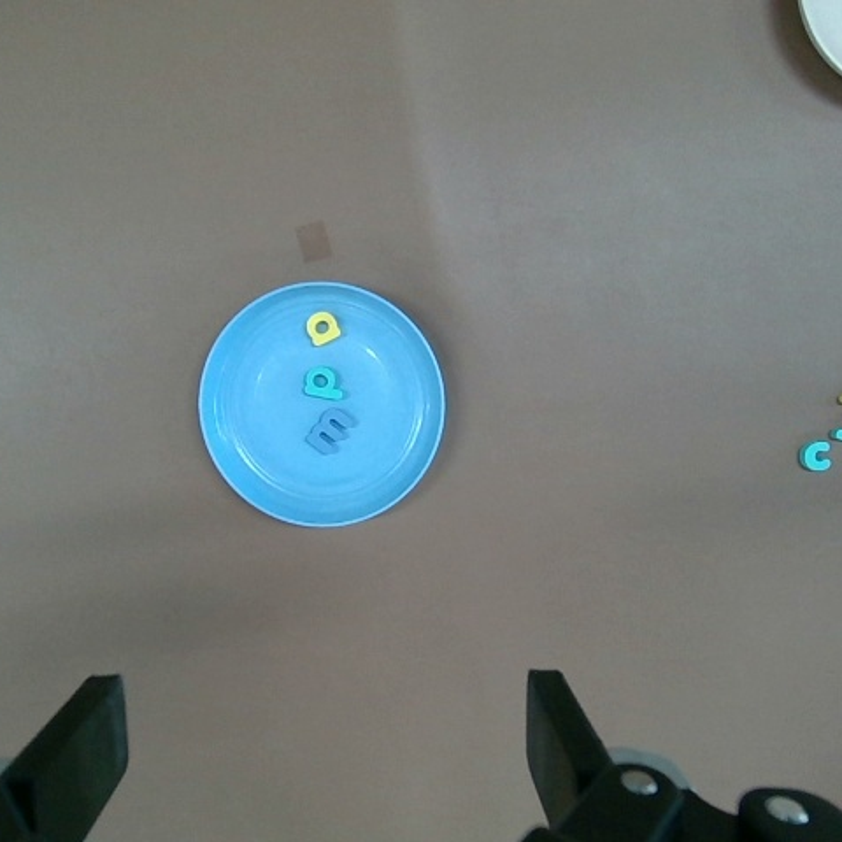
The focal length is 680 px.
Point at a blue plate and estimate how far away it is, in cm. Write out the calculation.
Location: (328, 455)
Opposite edges: (199, 404), (444, 404)
Span in the image = 444 - 199 = 245 px
Physical span ≈ 19.7 cm
Depth = focal length * physical span / span in the image = 680 * 19.7 / 245 = 54.7 cm
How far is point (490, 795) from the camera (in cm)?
60.7
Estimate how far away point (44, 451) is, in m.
0.573
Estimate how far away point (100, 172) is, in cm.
54.8
